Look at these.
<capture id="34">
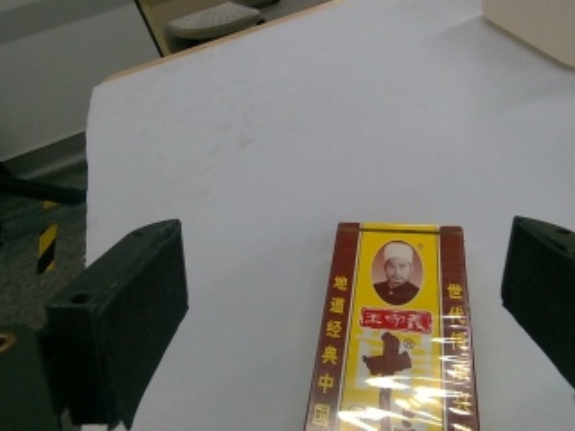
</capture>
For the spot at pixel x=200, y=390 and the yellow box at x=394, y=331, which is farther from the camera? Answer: the spot at pixel x=200, y=390
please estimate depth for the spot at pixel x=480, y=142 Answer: 243 millimeters
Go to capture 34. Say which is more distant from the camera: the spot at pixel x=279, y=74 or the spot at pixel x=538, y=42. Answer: the spot at pixel x=279, y=74
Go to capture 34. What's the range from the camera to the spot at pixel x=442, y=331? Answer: 148 millimeters
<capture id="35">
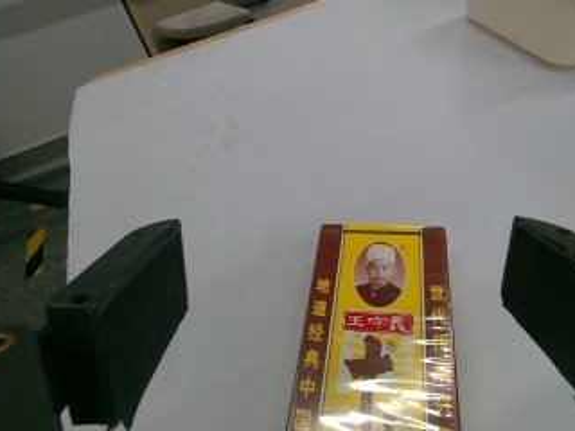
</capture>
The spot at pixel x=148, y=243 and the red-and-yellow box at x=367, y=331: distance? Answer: 100 millimeters
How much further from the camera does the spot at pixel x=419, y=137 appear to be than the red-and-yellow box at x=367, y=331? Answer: 103 millimeters
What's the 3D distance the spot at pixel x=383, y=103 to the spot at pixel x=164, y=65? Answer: 231 millimeters
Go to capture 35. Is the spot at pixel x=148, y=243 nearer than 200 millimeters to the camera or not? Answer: yep
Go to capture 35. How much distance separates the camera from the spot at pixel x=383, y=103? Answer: 287 millimeters
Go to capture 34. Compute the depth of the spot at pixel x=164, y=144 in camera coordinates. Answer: 309 millimeters
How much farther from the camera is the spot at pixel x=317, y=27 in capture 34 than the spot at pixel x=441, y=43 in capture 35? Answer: 67 millimeters
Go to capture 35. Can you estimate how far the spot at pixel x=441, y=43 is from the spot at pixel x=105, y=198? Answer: 296 millimeters
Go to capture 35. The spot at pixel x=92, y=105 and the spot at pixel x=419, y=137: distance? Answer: 293 millimeters
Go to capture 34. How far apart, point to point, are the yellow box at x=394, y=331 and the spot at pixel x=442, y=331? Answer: 18 millimeters
